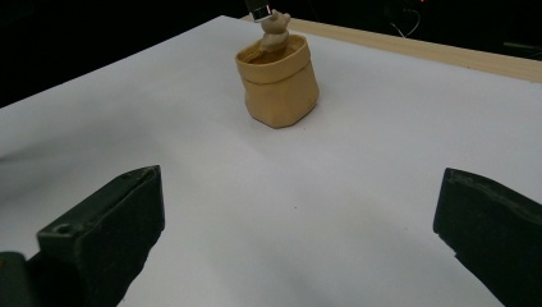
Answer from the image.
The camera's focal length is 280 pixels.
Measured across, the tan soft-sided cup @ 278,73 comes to 7.4 centimeters.
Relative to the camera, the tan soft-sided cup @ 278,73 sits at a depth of 26.5 centimeters.
